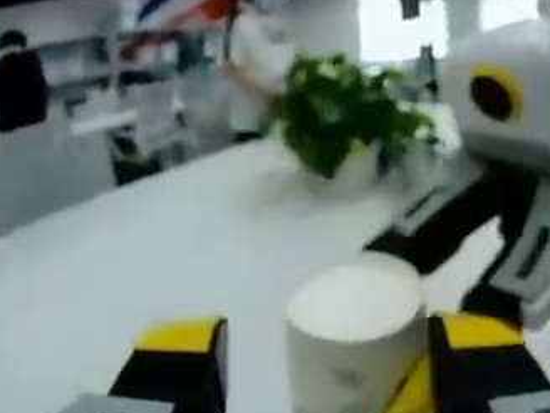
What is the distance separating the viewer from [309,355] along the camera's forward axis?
0.121 meters

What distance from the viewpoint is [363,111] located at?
671 mm

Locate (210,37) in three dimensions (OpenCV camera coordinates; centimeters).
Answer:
(-109.6, -265.7, 522.1)

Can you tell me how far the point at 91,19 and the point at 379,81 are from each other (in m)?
5.048

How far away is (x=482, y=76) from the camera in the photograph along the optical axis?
0.124 meters

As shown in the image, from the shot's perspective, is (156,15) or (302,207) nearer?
(302,207)

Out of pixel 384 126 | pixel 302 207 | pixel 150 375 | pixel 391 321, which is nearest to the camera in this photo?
pixel 150 375

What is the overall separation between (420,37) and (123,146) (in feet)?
14.819

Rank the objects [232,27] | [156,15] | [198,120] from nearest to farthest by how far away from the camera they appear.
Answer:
1. [232,27]
2. [198,120]
3. [156,15]

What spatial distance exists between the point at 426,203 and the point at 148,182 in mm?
1033

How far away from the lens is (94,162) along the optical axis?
2520 millimetres

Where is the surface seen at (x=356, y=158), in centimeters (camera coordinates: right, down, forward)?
(17.7, -10.3, 75.9)

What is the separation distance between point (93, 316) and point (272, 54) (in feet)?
4.290

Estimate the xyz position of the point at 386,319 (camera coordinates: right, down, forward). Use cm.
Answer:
(3.7, 4.0, 11.4)

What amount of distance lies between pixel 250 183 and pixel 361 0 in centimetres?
558.0

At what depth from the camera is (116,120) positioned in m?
2.699

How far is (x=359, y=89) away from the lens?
0.679 m

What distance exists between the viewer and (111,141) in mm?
2588

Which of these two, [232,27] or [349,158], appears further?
[232,27]

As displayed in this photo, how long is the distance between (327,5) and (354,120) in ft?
19.687

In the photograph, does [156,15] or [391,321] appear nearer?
[391,321]

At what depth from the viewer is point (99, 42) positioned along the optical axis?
4276 mm

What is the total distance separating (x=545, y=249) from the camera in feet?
0.371
